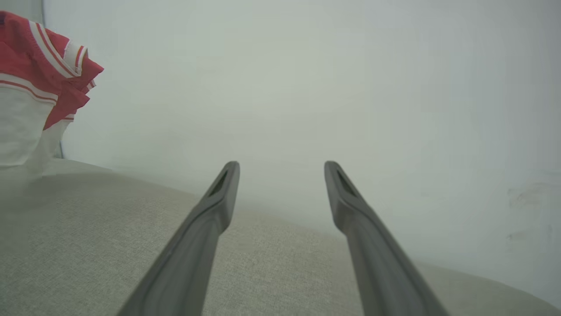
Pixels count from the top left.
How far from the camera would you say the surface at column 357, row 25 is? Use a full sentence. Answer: The depth of the surface at column 357, row 25 is 17.2 in.
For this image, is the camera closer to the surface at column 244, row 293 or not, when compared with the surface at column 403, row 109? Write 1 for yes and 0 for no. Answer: 1
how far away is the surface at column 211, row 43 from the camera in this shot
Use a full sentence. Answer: The distance between the lens and the surface at column 211, row 43 is 20.9 in.
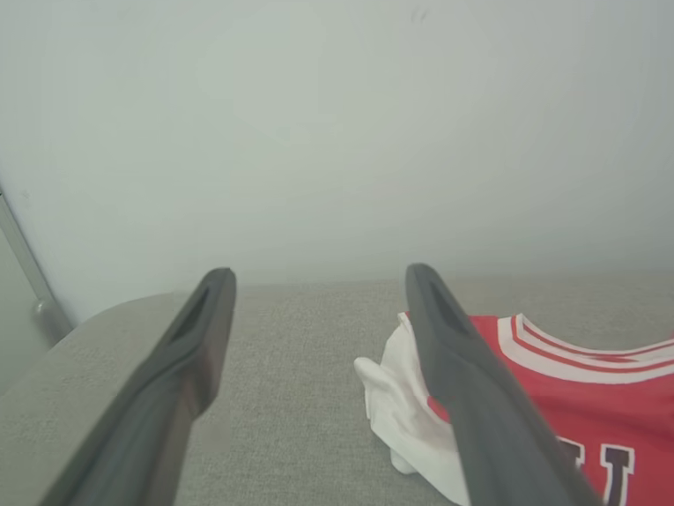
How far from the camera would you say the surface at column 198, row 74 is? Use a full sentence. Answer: The depth of the surface at column 198, row 74 is 22.0 in.
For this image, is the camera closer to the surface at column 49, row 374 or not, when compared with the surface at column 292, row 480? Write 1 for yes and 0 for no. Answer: 0
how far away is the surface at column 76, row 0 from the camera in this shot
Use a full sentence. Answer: The distance between the lens and the surface at column 76, row 0 is 21.0 in.
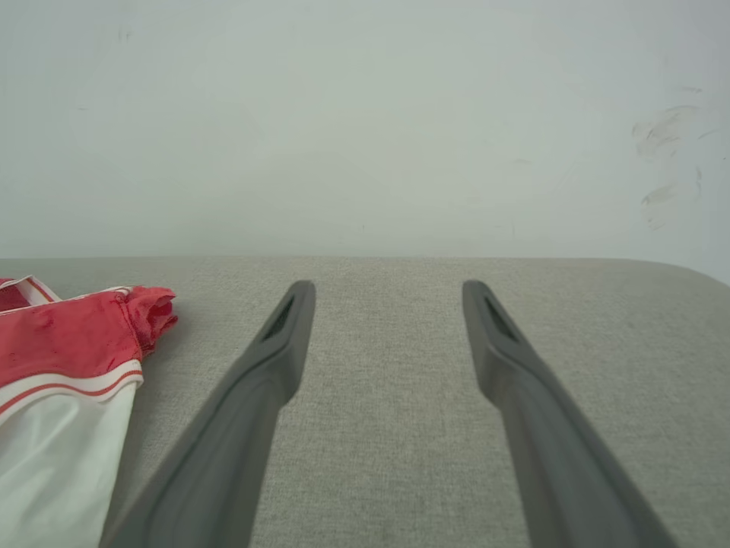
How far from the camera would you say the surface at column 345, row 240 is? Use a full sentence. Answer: The depth of the surface at column 345, row 240 is 23.9 in.
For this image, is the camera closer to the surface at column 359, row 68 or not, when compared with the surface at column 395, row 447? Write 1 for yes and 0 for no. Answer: 0
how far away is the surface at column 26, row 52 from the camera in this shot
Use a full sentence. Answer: The distance between the lens and the surface at column 26, row 52 is 20.7 in.
